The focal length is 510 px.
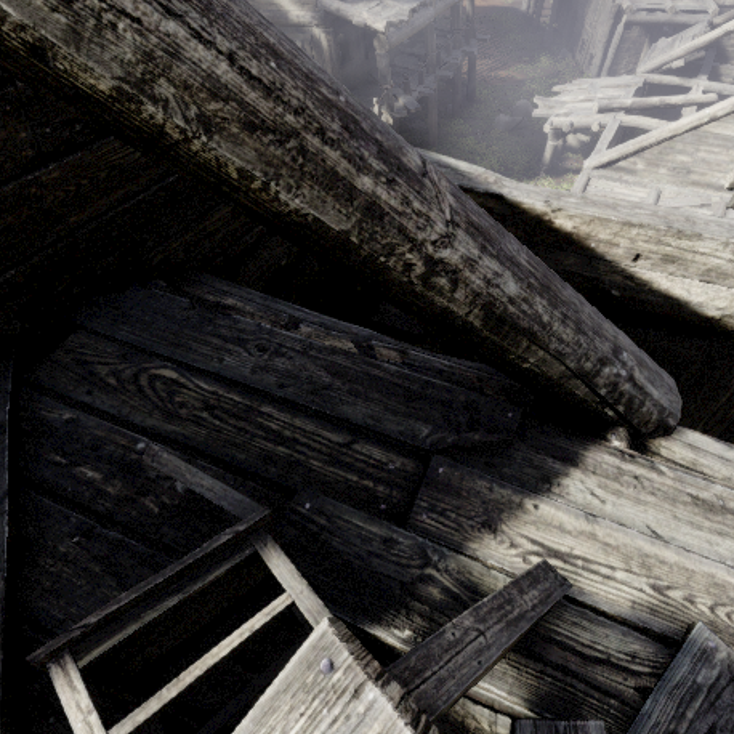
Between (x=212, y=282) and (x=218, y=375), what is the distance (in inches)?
43.2

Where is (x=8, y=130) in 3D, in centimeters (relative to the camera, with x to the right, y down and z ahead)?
(-158, -105, 241)

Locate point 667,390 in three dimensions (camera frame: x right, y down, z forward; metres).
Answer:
(1.49, 0.11, 2.41)

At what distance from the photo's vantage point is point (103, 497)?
7.32ft

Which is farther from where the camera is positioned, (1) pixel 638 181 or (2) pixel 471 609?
(1) pixel 638 181

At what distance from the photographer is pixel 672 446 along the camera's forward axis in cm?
245

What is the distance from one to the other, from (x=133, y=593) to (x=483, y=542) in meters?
1.21

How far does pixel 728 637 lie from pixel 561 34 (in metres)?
44.9

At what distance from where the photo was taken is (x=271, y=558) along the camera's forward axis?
1.51m

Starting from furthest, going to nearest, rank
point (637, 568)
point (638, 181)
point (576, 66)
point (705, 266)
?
point (576, 66)
point (638, 181)
point (705, 266)
point (637, 568)

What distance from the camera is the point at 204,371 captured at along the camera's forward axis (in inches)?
104

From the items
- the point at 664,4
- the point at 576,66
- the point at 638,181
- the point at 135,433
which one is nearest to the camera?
the point at 135,433

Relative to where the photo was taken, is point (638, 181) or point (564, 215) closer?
point (564, 215)

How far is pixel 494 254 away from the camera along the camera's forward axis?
5.50 ft

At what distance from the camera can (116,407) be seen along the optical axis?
2522mm

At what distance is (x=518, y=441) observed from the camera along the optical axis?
2324mm

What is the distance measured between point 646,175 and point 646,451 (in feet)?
53.5

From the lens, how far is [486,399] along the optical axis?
2.41 metres

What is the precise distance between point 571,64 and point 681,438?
37165mm

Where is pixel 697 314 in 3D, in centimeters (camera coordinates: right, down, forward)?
(285, -45, 416)

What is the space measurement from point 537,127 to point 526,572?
90.4 feet

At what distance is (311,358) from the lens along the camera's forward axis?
2.64 meters

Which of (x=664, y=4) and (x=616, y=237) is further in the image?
(x=664, y=4)
